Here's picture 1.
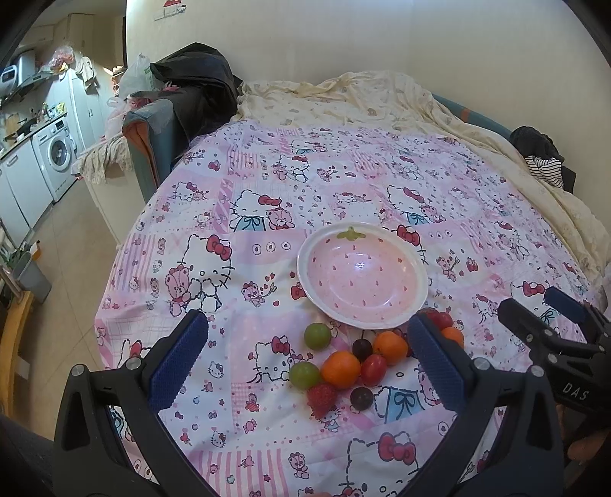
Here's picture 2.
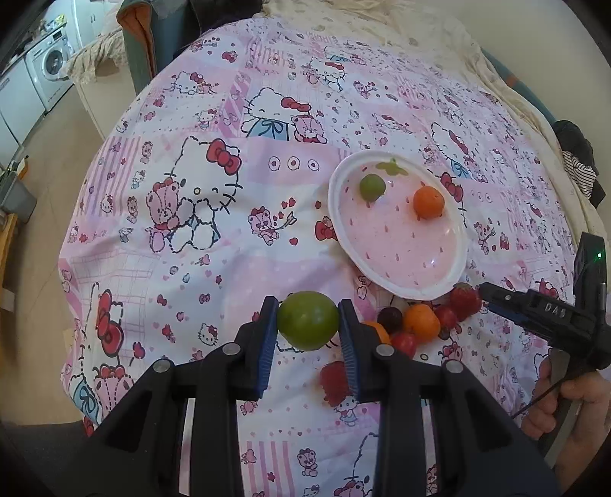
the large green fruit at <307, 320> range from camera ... 4.1 inches
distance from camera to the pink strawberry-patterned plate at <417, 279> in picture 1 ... 12.9 inches
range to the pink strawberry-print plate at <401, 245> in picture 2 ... 10.5 inches
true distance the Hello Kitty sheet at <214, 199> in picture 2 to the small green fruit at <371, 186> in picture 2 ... 6.9 inches
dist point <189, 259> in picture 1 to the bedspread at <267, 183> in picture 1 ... 9.8 inches
